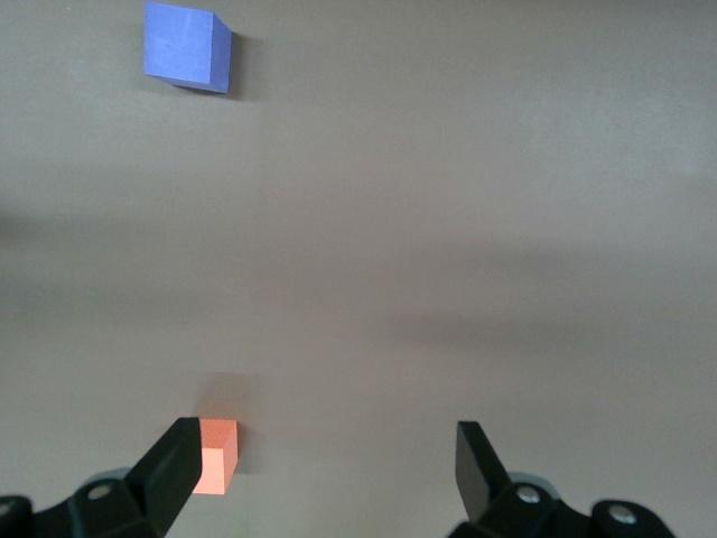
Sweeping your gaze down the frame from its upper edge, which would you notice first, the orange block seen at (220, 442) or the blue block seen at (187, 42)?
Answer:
the blue block
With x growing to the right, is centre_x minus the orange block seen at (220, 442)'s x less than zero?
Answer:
no
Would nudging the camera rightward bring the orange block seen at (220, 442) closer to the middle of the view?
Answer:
no
